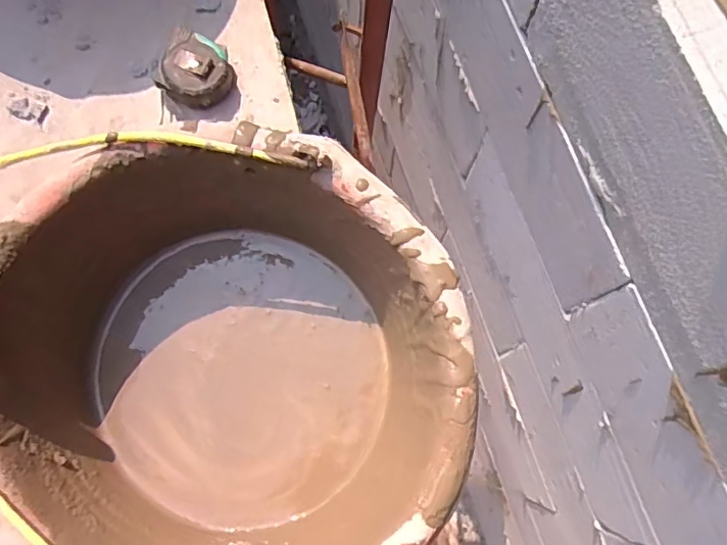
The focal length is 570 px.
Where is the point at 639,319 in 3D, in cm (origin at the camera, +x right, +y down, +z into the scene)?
(27.7, 4.8, 57.6)

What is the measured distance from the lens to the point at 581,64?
0.54 metres

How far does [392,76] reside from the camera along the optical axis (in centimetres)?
121.0

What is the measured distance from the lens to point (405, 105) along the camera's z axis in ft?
3.90

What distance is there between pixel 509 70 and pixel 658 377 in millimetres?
379

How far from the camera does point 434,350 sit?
1.107 ft

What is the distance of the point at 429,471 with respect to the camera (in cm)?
31.9

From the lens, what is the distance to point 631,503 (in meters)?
0.72

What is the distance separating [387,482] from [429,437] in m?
0.05

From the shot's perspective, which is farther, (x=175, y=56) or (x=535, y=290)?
(x=535, y=290)

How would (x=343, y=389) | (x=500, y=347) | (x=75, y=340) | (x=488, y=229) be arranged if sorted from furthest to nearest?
(x=500, y=347) > (x=488, y=229) > (x=343, y=389) > (x=75, y=340)

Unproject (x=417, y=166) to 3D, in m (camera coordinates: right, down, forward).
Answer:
(0.115, -0.227, 1.233)

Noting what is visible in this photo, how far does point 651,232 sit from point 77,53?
1.820 feet

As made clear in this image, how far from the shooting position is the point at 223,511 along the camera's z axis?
381 mm

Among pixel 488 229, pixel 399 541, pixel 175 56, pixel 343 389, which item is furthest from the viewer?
pixel 488 229

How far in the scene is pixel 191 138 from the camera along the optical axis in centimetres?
33.4

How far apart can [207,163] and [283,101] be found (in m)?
0.22

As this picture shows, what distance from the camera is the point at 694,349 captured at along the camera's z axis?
1.645 feet

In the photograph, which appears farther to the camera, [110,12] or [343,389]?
[110,12]

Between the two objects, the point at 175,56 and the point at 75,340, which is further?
the point at 175,56

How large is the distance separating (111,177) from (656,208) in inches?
16.90

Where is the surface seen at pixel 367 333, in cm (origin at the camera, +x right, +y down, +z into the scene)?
(0.3, 4.4, 41.3)

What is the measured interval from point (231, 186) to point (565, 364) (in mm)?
593
